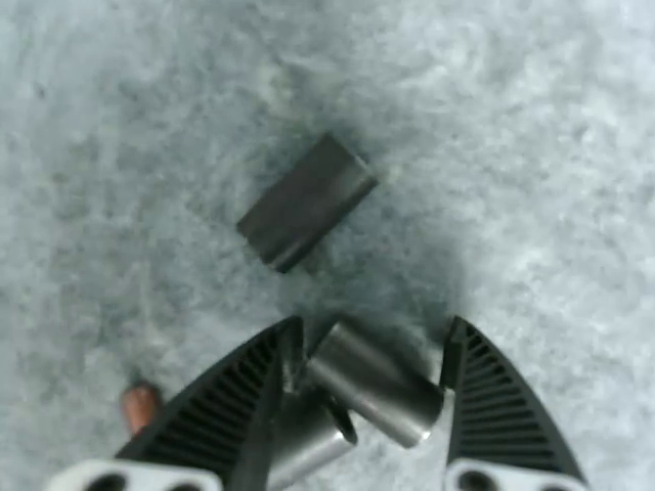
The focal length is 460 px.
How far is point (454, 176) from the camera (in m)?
0.12
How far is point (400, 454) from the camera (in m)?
0.12
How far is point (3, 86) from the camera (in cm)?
11.8
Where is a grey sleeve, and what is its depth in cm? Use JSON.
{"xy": [378, 385], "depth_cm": 10.6}
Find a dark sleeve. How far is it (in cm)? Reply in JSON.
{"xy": [308, 201], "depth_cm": 10.6}
